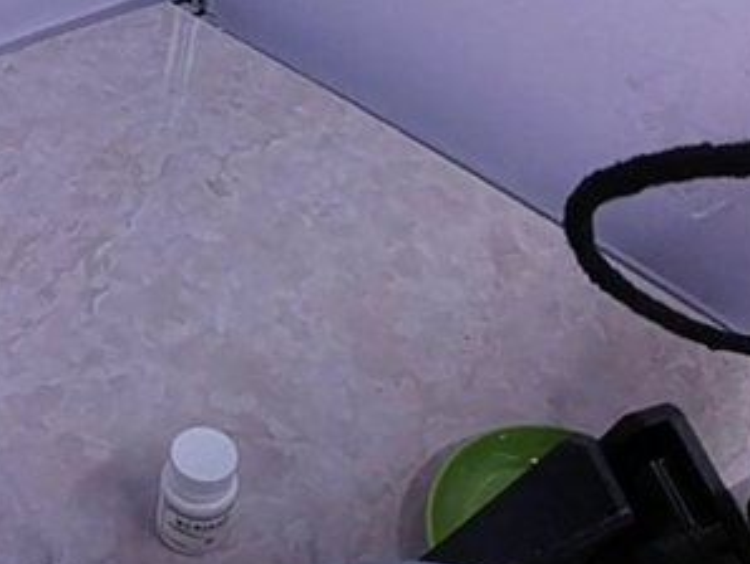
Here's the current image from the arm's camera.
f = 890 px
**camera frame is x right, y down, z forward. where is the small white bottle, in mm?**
[-77, 80, 358]

